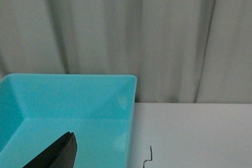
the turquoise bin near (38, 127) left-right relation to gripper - Left
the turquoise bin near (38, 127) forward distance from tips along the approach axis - 288 millimetres
